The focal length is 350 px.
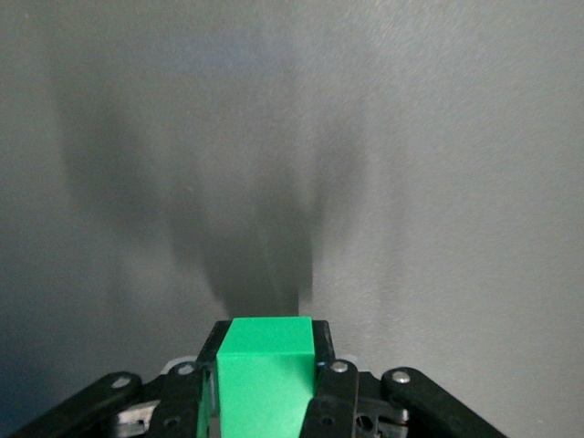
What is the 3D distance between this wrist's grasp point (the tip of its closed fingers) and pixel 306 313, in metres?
0.03

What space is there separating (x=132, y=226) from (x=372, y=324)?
13.1 cm

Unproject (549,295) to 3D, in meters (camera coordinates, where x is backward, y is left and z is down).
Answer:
(-0.177, -0.129, 0.036)

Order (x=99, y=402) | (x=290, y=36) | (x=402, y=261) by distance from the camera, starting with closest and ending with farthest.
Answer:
(x=99, y=402) → (x=290, y=36) → (x=402, y=261)

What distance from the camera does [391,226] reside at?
171 mm

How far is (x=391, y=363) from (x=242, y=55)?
170 mm

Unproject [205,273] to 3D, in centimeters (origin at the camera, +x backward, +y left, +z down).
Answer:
(-17.8, 4.5, 2.5)

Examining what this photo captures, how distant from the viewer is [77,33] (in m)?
0.15

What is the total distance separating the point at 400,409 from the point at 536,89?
0.478 ft

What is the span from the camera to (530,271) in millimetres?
174

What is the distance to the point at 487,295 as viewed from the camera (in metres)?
0.18

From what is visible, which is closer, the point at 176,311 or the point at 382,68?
the point at 382,68

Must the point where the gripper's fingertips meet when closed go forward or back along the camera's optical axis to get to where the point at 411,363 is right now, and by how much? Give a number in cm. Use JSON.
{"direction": "forward", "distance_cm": 2.4}

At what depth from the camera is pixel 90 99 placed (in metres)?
0.16

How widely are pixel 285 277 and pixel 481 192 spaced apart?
103mm

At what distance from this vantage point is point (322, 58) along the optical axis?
0.15 metres

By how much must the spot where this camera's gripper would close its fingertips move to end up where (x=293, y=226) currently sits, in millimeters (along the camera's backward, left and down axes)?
(-8, -10, -60)

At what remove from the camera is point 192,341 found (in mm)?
187

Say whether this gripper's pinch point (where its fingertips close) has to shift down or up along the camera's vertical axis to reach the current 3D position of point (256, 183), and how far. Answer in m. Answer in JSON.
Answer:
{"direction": "up", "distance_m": 0.081}

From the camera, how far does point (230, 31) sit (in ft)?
0.50

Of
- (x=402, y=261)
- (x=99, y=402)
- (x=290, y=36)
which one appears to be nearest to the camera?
(x=99, y=402)

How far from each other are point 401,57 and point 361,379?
5.17 inches

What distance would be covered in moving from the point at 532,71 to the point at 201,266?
0.18 metres

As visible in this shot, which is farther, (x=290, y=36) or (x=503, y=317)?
(x=503, y=317)

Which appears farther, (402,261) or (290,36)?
(402,261)

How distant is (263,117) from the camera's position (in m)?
0.16

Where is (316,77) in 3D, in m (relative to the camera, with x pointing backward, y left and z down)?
(-0.156, -0.009, -0.064)
